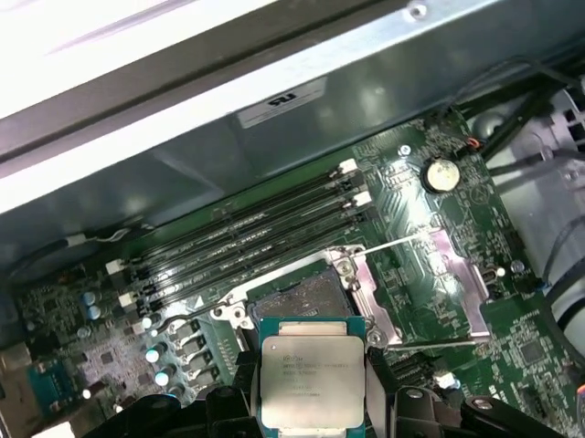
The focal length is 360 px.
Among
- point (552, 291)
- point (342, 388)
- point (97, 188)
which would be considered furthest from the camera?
point (552, 291)

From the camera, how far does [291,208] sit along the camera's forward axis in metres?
0.223

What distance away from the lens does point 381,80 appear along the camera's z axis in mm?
136

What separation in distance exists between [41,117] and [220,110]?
0.038 meters

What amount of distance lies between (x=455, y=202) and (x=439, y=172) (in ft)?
0.075

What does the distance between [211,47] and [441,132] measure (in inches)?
7.44

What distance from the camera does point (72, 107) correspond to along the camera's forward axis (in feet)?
0.248

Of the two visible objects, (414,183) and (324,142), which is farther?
(414,183)

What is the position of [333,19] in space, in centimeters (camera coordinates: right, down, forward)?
(0.9, -4.4, 7.7)

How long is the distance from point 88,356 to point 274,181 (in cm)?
15.9

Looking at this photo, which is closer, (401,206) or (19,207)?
(19,207)

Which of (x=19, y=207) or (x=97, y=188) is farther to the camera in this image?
(x=97, y=188)

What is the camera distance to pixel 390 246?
225 millimetres

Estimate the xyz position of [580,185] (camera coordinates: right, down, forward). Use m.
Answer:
(0.193, -0.025, 0.238)

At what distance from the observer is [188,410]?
0.346 ft

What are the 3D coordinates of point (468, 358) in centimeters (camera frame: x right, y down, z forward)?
(11.0, 8.4, 22.2)

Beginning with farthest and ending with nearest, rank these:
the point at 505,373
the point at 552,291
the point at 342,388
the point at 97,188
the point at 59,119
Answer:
the point at 505,373, the point at 552,291, the point at 342,388, the point at 97,188, the point at 59,119

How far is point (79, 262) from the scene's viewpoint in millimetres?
225

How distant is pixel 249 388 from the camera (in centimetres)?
11.9

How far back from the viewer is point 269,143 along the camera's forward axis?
156mm

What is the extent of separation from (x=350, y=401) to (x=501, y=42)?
166 mm

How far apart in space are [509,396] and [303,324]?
0.159m

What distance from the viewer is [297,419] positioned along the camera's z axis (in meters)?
0.147
